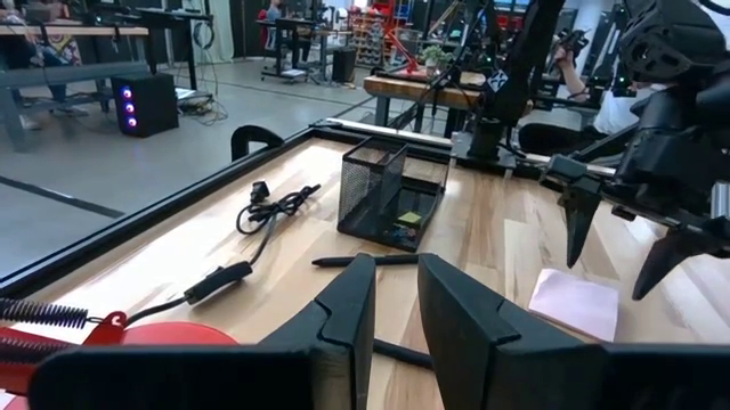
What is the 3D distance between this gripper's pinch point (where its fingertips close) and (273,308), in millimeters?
252

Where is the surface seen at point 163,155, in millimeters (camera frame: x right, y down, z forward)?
(-1498, -393, 2693)

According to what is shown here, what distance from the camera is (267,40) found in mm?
4756

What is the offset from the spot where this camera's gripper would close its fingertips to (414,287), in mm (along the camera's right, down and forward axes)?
(37, 60, 262)

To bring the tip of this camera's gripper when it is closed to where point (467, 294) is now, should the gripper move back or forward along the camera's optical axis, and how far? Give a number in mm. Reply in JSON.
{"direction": "back", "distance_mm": 32}

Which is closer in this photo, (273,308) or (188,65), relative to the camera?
(273,308)

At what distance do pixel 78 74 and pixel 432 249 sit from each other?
136.07 inches

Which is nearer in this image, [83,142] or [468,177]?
[468,177]

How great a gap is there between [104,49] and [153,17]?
532mm

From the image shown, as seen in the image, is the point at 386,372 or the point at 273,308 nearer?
the point at 386,372

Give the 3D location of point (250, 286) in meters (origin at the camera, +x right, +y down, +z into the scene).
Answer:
(-0.114, 0.075, 0.356)

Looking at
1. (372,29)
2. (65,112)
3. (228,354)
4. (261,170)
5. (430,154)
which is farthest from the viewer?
(372,29)

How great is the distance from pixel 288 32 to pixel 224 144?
2345mm

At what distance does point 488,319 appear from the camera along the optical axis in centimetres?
6.6

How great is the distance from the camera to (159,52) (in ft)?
11.550

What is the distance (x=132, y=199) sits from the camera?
6.788 feet

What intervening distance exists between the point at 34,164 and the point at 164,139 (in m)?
0.845

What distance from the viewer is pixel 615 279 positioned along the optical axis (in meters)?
0.412

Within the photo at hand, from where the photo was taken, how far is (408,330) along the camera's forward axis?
1.043 ft

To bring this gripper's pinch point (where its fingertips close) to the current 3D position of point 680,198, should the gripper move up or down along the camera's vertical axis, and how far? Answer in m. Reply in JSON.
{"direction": "up", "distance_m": 0.028}

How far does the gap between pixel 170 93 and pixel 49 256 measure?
3.290 m

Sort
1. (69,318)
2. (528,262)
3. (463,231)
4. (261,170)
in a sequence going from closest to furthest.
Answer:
1. (69,318)
2. (528,262)
3. (463,231)
4. (261,170)

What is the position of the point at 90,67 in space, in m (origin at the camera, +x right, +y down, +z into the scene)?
(-2.185, -1.115, 2.878)

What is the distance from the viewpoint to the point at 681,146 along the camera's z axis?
12.36 inches

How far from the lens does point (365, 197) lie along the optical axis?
1.545ft

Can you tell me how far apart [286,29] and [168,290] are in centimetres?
476.6

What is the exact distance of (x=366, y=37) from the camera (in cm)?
427.4
